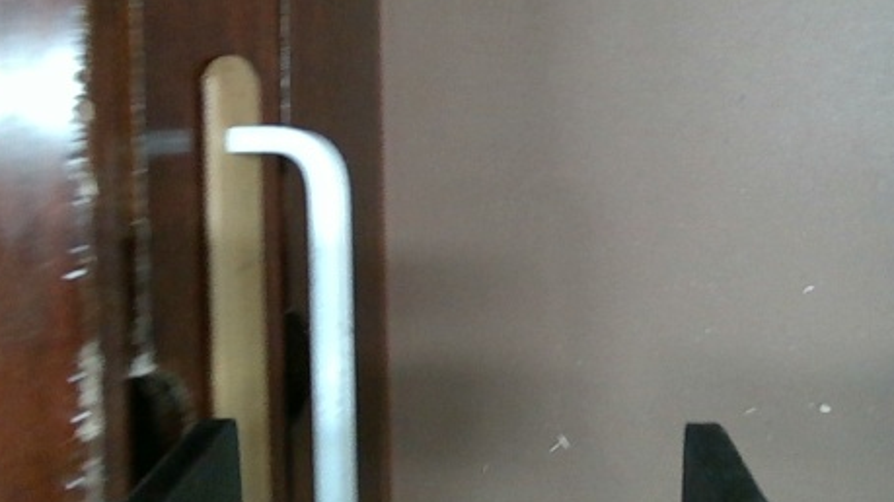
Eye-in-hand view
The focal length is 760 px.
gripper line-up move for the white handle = Left: 4.2 centimetres, then up: 6.0 centimetres
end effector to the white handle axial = 5.4 centimetres
